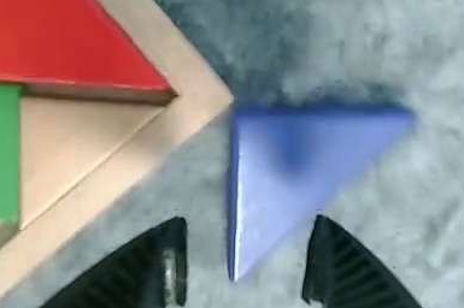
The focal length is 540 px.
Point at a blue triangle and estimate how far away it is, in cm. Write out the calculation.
Location: (288, 164)
Opposite edges: (243, 103), (327, 201)
Size in pixels = sqrt((327 - 243)**2 + (201 - 103)**2) = 129 px
Actual size ~ 3.5 cm
Distance = focal length * actual size / size in pixels = 540 * 3.5 / 129 = 14.7 cm
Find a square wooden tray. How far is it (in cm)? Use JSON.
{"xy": [199, 90], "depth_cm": 13.3}
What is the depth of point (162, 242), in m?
0.11
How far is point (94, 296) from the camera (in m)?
0.10
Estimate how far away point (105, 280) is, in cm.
10.2
